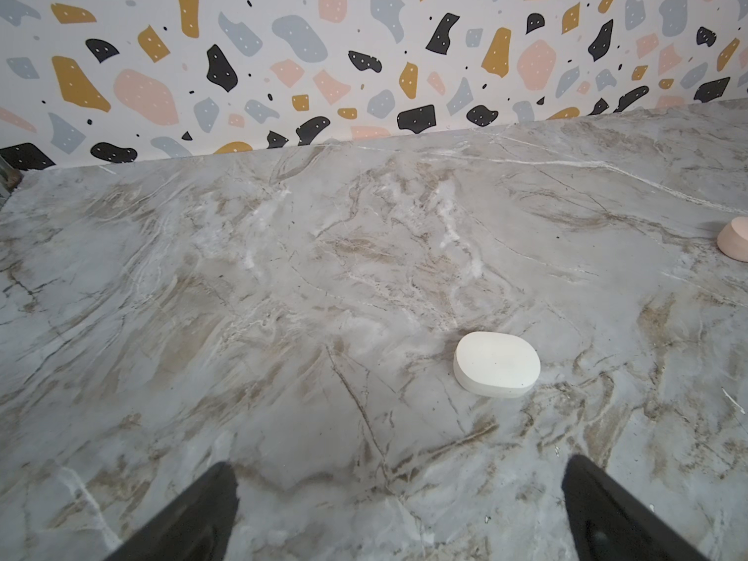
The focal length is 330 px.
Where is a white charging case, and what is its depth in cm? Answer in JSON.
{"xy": [497, 363], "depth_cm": 23.3}
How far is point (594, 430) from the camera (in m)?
0.232
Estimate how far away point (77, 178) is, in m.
0.392
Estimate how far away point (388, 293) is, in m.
0.299
